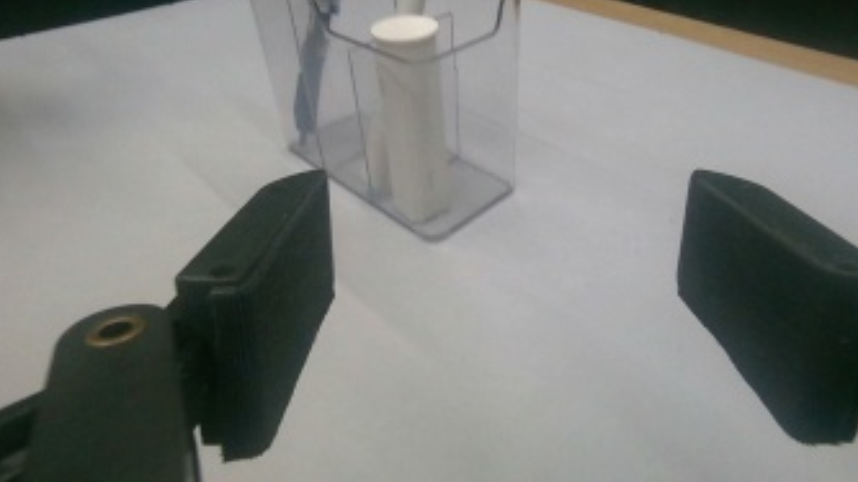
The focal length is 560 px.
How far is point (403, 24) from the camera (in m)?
0.222
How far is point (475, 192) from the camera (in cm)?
25.6
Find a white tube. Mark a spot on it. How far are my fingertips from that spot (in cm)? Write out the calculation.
Where the fingertips would meet: at (492, 205), depth ≈ 11.2 cm
White tube: at (405, 34), depth ≈ 21.3 cm
Forward = object depth - fingertip depth = 21.3 - 11.2 = 10.1 cm
Right of the fingertips ≈ -2.5 cm
Down from the fingertips ≈ -5.9 cm
Total distance = √(forward² + right² + down²) = √(10.1² + (-2.5)² + (-5.9)²) = 12.0 cm
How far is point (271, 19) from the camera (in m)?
0.264
